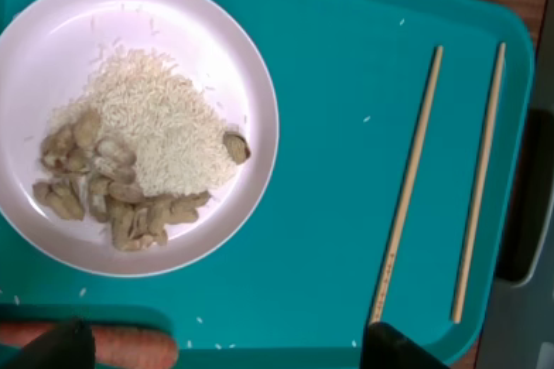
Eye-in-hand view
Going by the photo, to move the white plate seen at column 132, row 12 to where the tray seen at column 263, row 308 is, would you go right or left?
right
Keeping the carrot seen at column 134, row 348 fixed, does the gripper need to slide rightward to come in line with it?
no
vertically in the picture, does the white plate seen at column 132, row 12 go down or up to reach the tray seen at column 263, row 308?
down
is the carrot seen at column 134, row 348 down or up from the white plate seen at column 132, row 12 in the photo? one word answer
down
